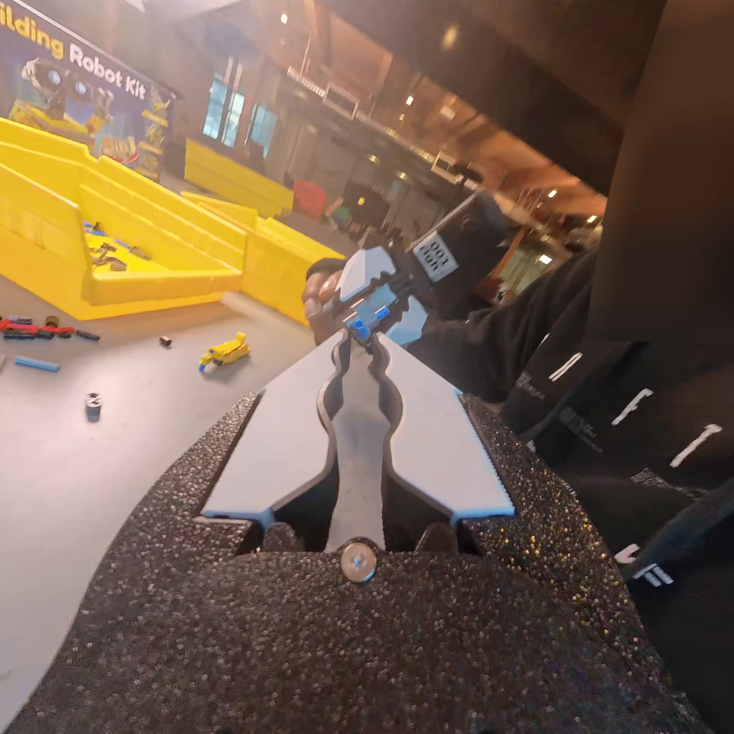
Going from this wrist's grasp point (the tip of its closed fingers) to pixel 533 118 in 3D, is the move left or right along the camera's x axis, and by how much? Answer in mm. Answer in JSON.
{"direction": "right", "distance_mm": 1836}

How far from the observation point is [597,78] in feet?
9.808

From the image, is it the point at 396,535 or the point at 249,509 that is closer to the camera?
the point at 249,509

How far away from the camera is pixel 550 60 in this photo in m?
2.981

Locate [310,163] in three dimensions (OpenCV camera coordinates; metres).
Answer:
(-0.882, -3.211, 4.849)

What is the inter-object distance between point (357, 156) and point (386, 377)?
5925 millimetres

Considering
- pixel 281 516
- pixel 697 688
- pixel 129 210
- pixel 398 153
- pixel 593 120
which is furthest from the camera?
pixel 398 153

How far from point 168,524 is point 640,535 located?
256 mm

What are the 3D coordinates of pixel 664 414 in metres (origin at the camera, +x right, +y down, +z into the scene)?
(0.210, 0.034, 0.218)

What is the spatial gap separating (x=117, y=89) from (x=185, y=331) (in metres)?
0.435

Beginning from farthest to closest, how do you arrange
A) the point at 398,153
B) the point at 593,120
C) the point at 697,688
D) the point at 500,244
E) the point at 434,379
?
the point at 398,153, the point at 593,120, the point at 500,244, the point at 697,688, the point at 434,379

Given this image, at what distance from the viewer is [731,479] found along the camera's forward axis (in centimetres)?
16.3

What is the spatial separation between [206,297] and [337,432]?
26.8cm

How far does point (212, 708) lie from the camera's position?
38 millimetres

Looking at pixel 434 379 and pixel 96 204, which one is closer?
pixel 434 379

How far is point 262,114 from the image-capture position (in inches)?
172.96

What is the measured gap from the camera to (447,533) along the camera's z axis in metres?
0.059

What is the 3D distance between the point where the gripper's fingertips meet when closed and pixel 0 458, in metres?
0.204

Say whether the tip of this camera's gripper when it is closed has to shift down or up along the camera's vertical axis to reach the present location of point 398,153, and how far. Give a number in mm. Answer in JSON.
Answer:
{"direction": "up", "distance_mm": 3434}

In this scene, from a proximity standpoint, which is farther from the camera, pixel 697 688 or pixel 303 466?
pixel 697 688

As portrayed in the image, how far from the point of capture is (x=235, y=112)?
4.273 m

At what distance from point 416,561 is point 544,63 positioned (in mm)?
4536

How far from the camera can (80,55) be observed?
0.414m

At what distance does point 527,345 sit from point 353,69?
5872 mm

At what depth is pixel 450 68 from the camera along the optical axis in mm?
3186

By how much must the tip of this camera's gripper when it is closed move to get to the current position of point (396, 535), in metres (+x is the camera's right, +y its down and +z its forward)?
(0.021, 0.136, 0.070)

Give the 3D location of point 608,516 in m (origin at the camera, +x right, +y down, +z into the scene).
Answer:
(0.162, 0.101, 0.207)
